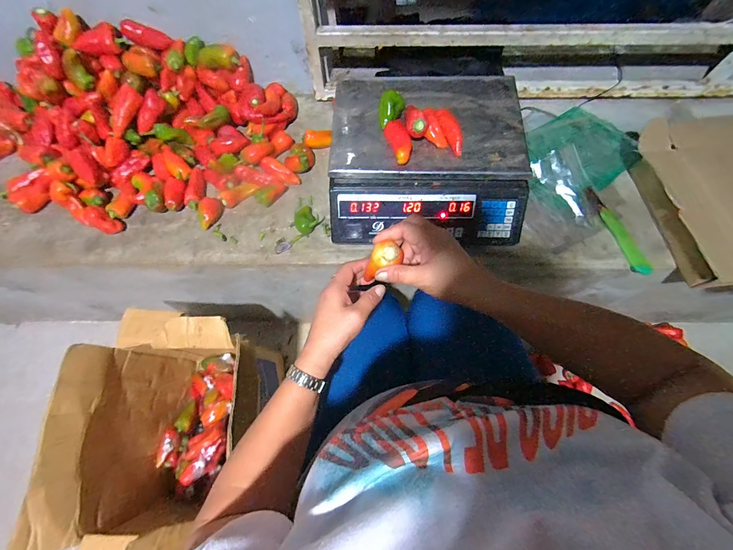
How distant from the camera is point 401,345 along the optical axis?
42.4 centimetres

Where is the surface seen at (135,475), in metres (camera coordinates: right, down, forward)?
(-0.508, 0.442, 0.686)

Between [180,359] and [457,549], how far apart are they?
895 mm

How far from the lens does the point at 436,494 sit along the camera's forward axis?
0.184 metres

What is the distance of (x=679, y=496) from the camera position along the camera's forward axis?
0.169 m

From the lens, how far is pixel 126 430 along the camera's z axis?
0.679 metres

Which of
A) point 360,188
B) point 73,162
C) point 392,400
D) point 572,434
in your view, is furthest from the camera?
point 73,162

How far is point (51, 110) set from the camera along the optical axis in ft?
2.062

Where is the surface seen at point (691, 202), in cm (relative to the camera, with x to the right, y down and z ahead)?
(56.9, -12.7, 54.7)

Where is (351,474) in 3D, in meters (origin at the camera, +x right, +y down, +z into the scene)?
(-0.009, 0.125, 0.195)

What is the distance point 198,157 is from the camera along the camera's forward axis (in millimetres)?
652

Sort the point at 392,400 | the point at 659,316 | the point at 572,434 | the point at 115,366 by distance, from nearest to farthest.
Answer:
the point at 572,434 < the point at 392,400 < the point at 115,366 < the point at 659,316

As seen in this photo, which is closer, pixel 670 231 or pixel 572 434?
pixel 572 434

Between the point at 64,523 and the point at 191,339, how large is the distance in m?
0.344

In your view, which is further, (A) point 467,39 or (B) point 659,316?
(B) point 659,316

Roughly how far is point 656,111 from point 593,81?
15.2 centimetres

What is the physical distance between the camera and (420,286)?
32.7cm

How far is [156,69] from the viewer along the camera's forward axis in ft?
2.060

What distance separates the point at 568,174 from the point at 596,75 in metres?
0.285

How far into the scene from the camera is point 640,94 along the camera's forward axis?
70.8 cm

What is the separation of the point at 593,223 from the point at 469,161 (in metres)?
0.290

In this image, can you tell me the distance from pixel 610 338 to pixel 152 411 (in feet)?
3.045

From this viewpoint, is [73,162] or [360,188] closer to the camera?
[360,188]
